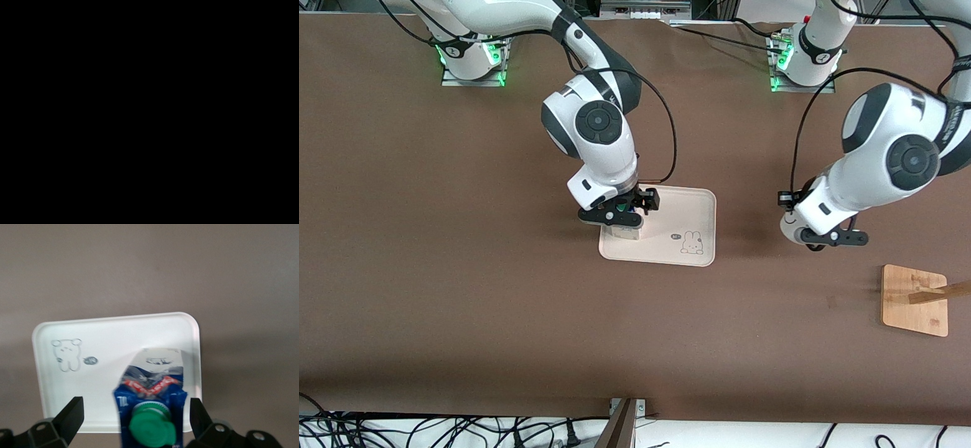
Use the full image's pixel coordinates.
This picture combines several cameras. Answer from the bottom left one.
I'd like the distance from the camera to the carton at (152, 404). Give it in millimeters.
141 millimeters.
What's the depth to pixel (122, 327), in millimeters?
329 millimeters.
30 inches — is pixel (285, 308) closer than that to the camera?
Yes.
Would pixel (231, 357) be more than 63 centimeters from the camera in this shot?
No.
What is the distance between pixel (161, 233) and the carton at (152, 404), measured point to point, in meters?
0.283 meters.
